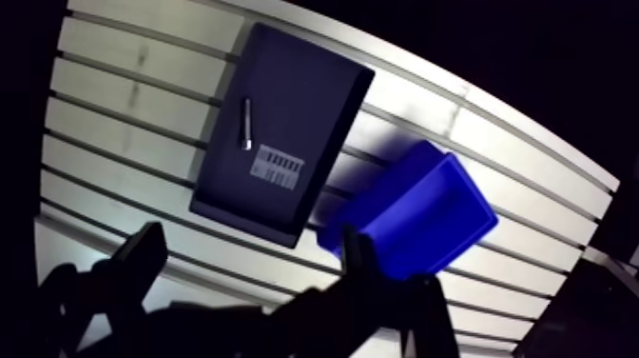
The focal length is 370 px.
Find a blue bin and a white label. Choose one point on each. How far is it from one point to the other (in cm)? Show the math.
Blue bin: at (422, 212), depth ≈ 42.4 cm
White label: at (276, 168), depth ≈ 39.0 cm
Gap in the image plane ≈ 17.8 cm
Depth gap = 42.4 − 39.0 = 3.4 cm
Distance = √(gap in the image plane² + depth gap²) = √(17.8² + 3.4²) = 18.1 cm
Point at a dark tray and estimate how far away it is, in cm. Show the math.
Pixel: (302, 85)
Edges: (238, 228), (315, 46)
Size in pixels = √((315 − 238)² + (228 − 46)²) = 198 px
True size ≈ 20.8 cm
Depth = focal length × true size ÷ size in pixels = 370 × 20.8 ÷ 198 = 38.9 cm
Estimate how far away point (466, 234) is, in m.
0.367
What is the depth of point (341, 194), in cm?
41.5
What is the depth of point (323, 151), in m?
0.384
